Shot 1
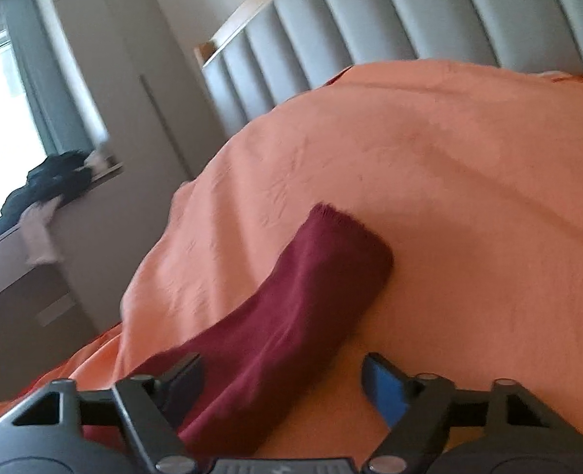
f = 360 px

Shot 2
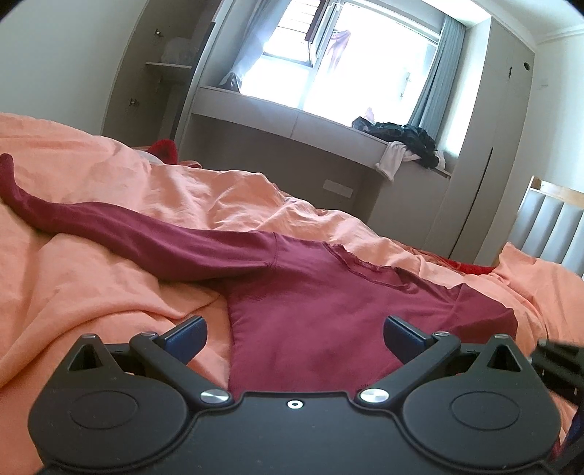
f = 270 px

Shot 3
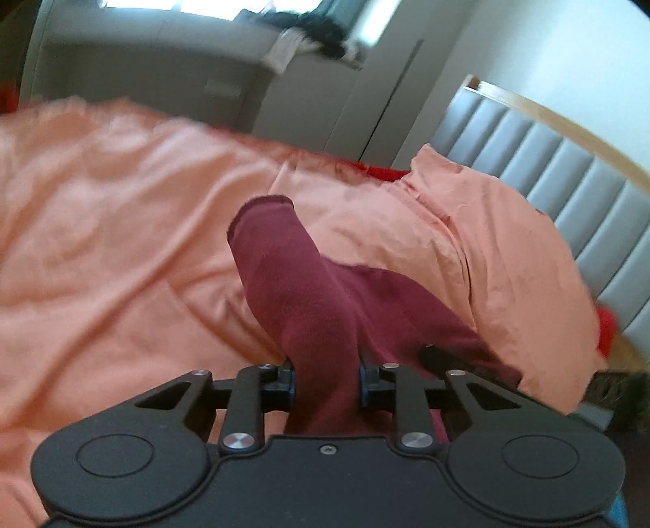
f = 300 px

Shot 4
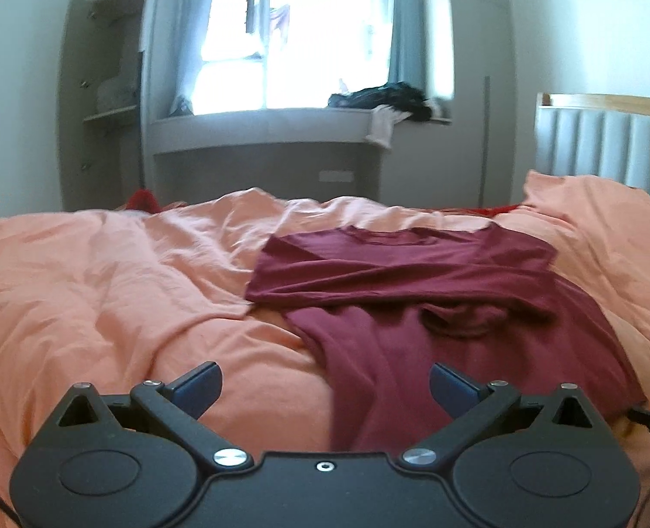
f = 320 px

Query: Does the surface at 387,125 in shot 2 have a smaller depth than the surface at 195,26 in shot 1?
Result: no
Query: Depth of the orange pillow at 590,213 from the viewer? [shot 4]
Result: around 65.7 cm
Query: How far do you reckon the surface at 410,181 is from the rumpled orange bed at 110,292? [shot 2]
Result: around 187.0 cm
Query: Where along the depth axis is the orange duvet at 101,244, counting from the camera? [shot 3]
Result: around 24.8 cm
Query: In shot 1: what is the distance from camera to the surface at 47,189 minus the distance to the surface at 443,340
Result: around 114.8 cm
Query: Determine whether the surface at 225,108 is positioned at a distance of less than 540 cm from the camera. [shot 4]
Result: yes
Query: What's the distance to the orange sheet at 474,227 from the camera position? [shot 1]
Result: around 16.1 cm
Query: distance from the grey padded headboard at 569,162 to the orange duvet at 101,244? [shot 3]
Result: around 136.7 cm
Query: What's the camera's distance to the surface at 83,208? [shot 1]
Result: around 141.6 cm
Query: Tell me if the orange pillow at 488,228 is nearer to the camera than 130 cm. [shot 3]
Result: yes
